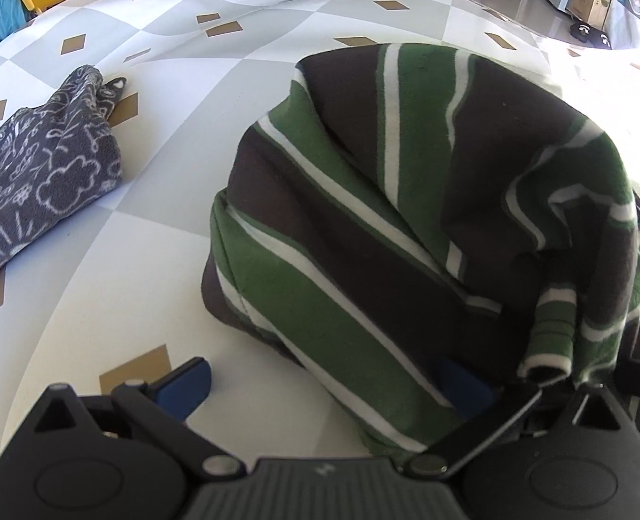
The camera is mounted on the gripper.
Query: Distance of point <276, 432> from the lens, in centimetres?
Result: About 13.8 cm
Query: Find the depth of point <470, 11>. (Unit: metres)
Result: About 0.460 m
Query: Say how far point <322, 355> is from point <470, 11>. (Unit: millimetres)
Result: About 643 mm
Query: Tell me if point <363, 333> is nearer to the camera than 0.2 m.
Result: Yep
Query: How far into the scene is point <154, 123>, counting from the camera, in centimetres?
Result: About 24.9 cm
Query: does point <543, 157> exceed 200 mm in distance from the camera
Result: Nope
